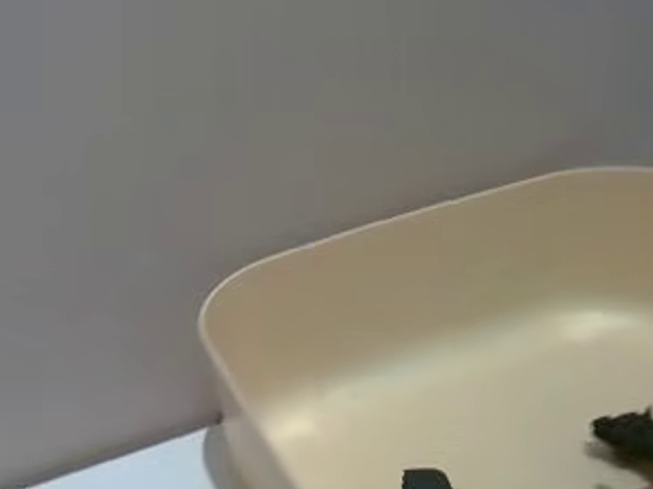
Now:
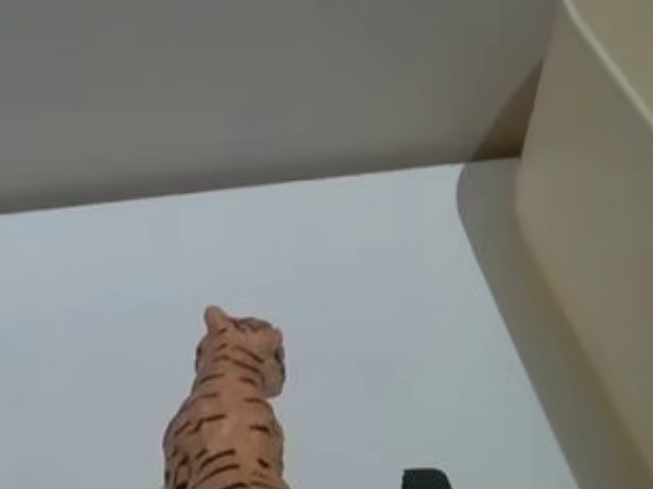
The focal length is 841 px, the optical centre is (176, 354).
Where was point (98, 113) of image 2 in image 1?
out of view
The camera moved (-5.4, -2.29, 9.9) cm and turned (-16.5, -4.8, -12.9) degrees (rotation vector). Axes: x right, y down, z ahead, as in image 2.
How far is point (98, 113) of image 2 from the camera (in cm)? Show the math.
Same point in image 1: out of view, so can't triangulate
Estimated depth ≈ 24.8 cm
